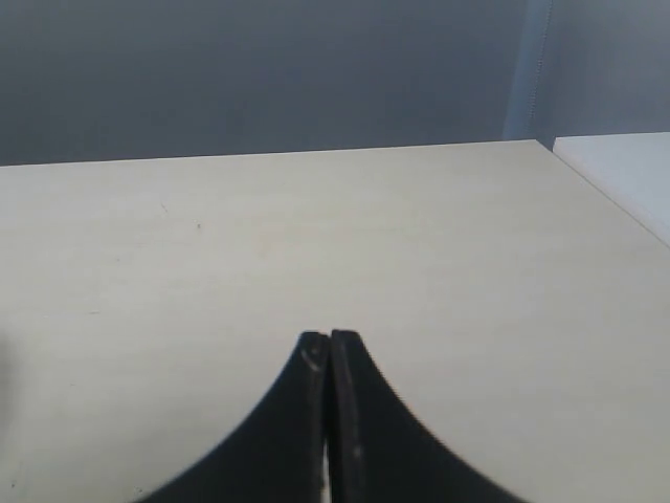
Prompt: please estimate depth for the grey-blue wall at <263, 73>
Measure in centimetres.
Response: about 87.9 cm

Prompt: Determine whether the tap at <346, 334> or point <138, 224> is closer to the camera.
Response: I don't see any tap in this image.

